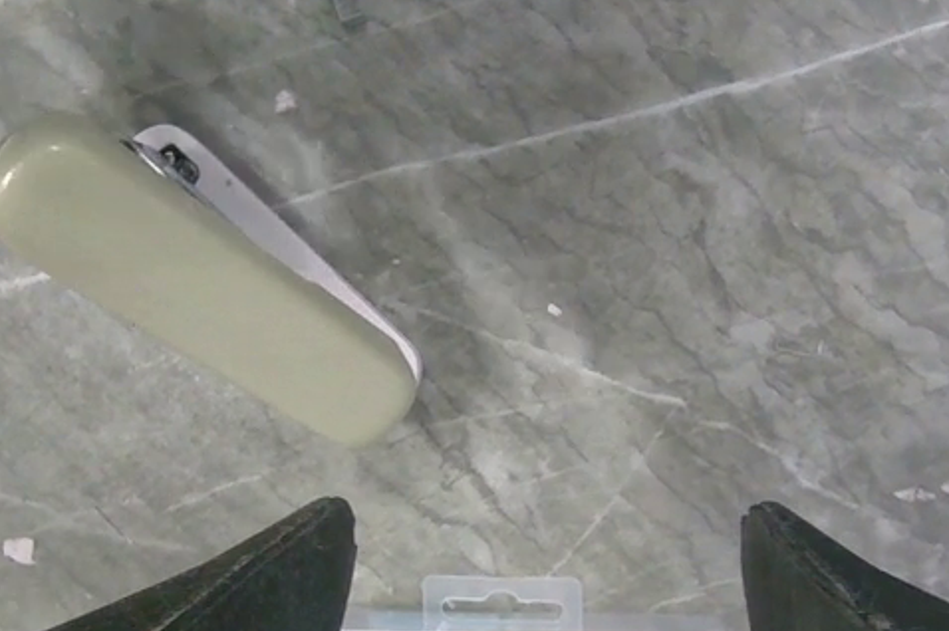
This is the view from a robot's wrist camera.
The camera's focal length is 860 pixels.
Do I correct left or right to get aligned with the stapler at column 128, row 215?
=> Left.
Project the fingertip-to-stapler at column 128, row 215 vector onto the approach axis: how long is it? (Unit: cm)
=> 5.9 cm.
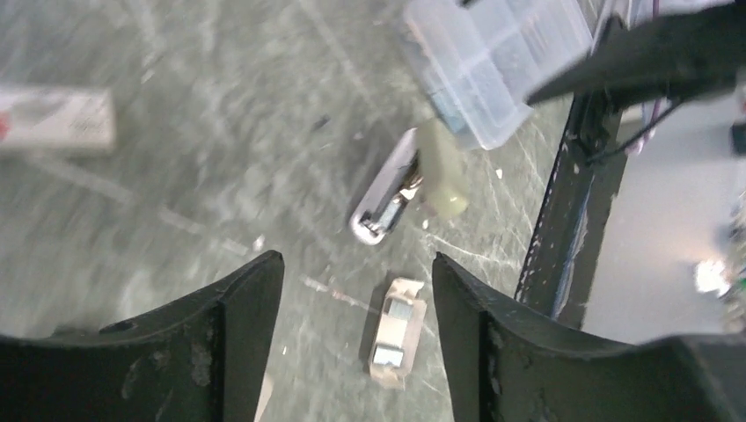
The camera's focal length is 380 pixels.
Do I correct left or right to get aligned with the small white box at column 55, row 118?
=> Left.
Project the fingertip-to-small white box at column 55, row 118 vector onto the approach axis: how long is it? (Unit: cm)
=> 7.3 cm.
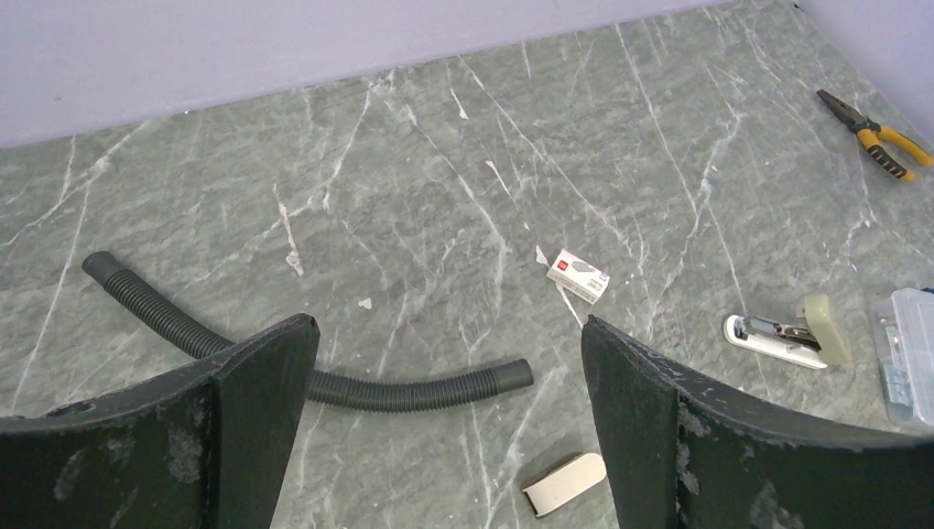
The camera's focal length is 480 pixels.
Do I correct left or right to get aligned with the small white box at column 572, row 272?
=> Right.
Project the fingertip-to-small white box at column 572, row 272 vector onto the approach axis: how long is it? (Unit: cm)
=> 20.4 cm.
